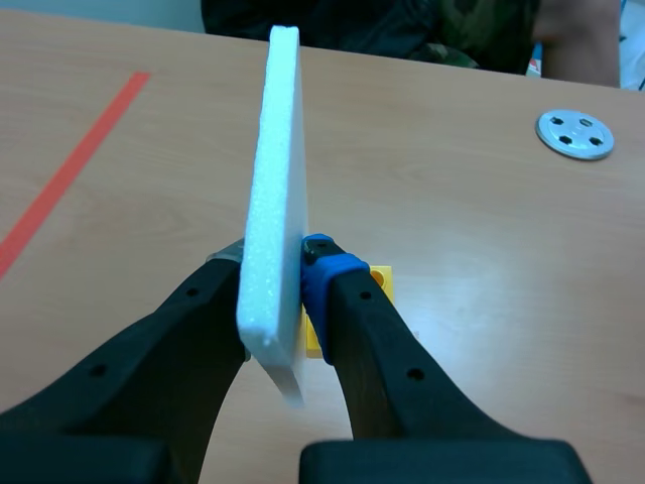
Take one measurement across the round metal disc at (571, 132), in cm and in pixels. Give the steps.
Real size ~ 7.9 cm
Edge pixels: (537, 120), (611, 148)
Size in the image = sqrt((611 - 537)**2 + (148 - 120)**2) = 79 px
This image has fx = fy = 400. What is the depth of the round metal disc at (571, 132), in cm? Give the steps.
Distance = focal length * real size / size in the image = 400 * 7.9 / 79 = 40.0 cm
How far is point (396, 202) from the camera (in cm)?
36.1
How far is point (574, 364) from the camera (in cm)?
28.6
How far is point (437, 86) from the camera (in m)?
0.465
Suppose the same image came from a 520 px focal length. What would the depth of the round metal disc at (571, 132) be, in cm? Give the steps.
Distance = focal length * real size / size in the image = 520 * 7.9 / 79 = 52.0 cm
